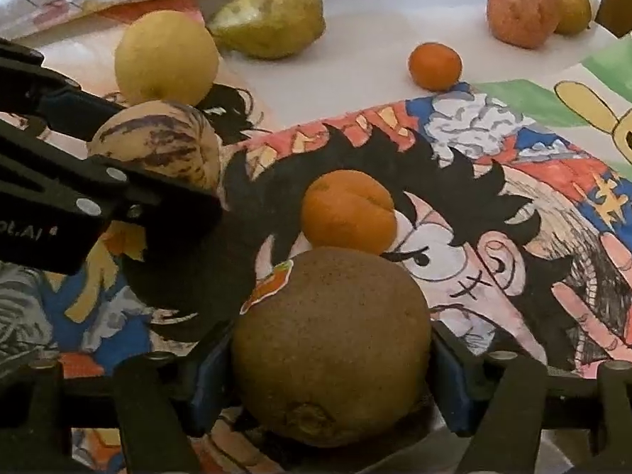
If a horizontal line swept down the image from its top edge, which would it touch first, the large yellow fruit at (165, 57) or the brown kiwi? the large yellow fruit
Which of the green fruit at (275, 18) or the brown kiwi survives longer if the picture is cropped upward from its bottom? the green fruit
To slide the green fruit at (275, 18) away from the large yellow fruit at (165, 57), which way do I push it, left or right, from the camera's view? right
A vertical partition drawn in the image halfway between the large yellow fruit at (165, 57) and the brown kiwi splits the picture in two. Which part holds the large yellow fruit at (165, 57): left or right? left
